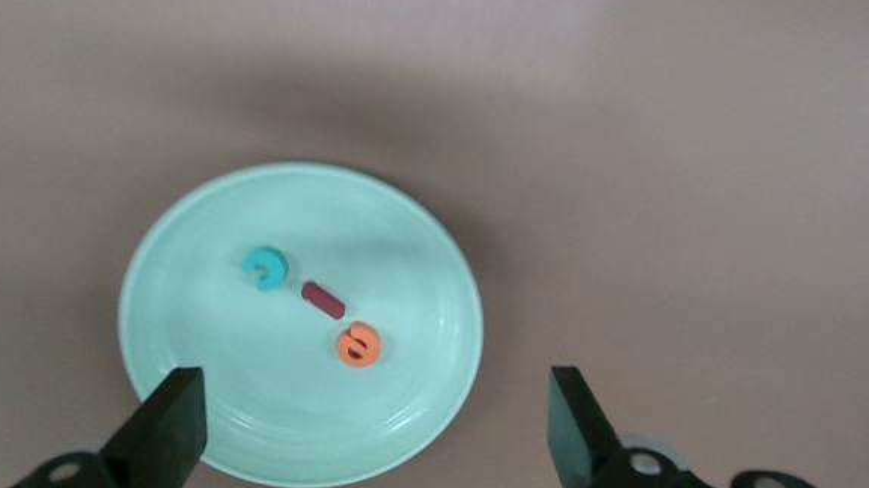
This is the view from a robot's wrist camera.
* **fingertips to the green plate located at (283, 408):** 0.225 meters
